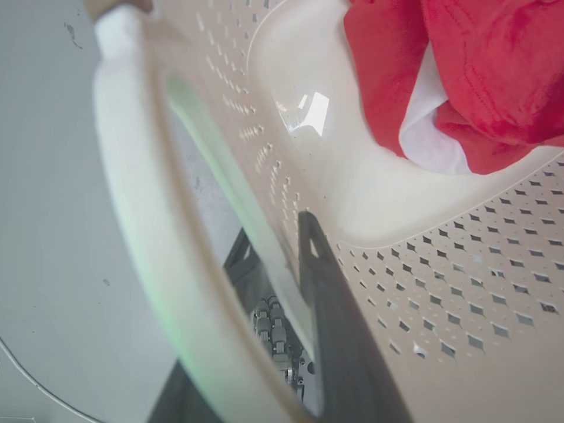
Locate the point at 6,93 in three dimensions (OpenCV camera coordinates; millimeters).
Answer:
(-423, -182, 427)

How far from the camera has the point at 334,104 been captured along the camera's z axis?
239 mm

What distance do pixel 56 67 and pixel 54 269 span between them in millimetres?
330

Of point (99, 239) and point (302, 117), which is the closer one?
point (302, 117)

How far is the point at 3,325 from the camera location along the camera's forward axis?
1.654 feet

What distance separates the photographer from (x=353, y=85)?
0.232 meters

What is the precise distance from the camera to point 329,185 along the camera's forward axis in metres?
0.256

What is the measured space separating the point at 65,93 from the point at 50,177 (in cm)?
13.7

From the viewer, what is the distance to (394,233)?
26.3 centimetres

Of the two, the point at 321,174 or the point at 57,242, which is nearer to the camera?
the point at 321,174

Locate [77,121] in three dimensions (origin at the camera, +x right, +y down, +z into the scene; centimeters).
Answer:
(-32.0, -14.1, 44.6)

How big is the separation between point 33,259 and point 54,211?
9.8 centimetres

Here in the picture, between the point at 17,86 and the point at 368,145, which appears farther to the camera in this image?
the point at 17,86

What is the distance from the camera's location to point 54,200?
0.473 m

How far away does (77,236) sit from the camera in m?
0.489

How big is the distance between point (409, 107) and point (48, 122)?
0.520 metres

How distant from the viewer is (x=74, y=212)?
480 mm

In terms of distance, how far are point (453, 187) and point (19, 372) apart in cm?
72.3

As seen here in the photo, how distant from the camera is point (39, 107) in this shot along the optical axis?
0.436 m

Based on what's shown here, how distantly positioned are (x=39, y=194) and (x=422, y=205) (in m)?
0.567

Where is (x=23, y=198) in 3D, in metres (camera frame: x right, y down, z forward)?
(-0.427, -0.022, 0.470)
